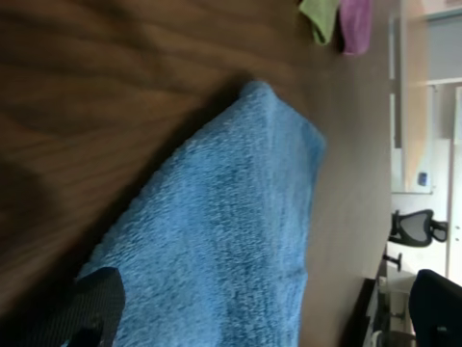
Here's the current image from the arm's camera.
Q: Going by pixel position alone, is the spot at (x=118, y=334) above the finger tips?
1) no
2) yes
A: 1) no
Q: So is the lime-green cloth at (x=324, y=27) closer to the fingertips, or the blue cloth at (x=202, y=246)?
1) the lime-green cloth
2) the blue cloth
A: 2) the blue cloth
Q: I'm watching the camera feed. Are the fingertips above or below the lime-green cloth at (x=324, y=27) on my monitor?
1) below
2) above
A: 1) below
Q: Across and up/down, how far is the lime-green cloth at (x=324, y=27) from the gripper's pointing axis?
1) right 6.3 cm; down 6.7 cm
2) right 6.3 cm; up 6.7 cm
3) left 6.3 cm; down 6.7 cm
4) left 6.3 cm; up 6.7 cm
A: 2) right 6.3 cm; up 6.7 cm
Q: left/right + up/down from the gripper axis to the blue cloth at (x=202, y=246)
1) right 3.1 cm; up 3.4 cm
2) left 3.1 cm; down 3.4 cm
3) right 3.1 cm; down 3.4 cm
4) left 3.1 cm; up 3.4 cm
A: 2) left 3.1 cm; down 3.4 cm
